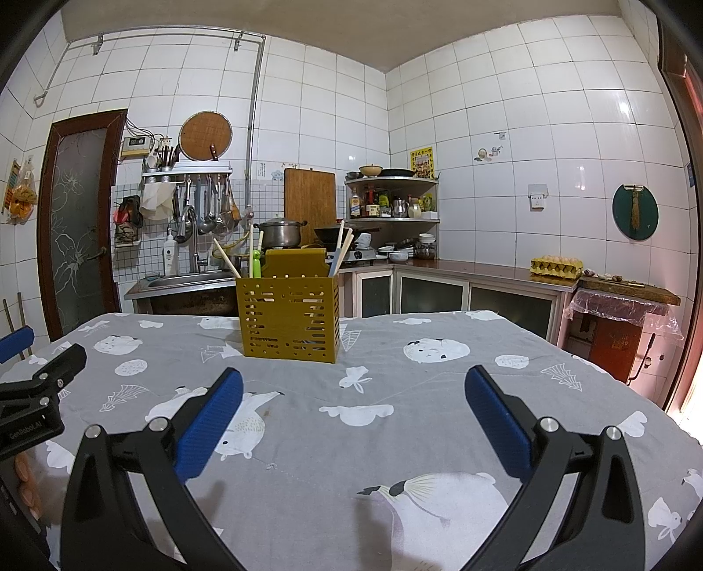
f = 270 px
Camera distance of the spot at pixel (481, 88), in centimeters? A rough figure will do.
148 cm
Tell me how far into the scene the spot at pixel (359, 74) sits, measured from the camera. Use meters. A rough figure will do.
2.01 m
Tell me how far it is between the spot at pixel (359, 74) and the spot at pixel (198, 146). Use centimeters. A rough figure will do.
169 cm
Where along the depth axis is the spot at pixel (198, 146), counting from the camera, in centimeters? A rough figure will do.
136 cm
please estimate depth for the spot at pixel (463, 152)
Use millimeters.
1759 mm
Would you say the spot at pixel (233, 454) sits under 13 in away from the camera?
Yes
